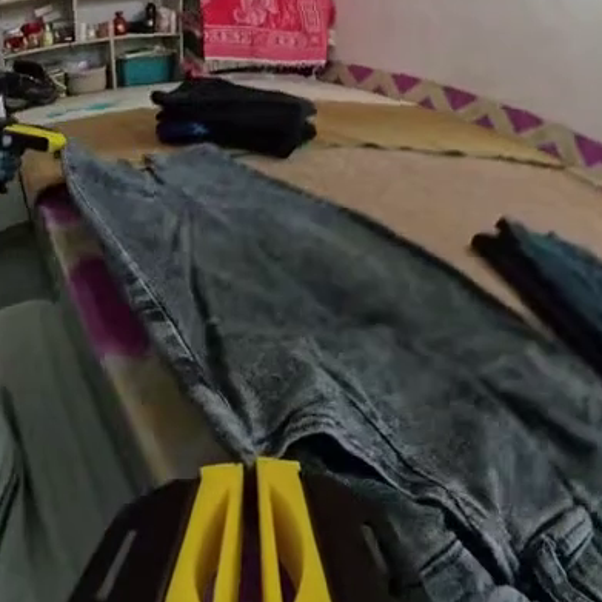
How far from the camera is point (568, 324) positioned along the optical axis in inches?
18.19

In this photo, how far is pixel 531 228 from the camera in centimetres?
85.4

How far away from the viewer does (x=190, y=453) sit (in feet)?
0.926

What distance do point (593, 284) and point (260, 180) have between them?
0.549 metres

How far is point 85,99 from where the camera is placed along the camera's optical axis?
6.774ft

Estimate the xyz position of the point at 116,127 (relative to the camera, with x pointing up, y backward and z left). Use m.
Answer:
(0.563, -1.268, 0.531)

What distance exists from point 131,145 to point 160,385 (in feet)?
2.892

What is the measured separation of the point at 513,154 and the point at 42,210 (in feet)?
5.075

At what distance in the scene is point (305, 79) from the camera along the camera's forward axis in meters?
2.833

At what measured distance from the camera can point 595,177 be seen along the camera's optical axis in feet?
5.486

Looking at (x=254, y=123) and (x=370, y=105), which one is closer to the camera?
(x=254, y=123)

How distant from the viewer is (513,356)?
0.399m

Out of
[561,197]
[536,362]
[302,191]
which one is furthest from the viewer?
[561,197]

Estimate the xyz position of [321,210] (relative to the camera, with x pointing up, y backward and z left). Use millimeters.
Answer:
(139, -683, -31)

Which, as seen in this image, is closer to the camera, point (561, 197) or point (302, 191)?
point (302, 191)

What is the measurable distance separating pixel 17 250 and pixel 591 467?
2621 millimetres

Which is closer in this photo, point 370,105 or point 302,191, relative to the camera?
point 302,191

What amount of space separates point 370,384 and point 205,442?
13.6 centimetres

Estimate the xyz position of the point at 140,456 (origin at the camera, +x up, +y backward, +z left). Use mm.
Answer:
(-106, -284, 115)

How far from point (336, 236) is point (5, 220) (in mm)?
2397

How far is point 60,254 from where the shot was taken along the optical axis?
55.3cm

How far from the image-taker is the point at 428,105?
233.2cm

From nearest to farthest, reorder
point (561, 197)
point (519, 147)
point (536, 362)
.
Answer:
point (536, 362)
point (561, 197)
point (519, 147)
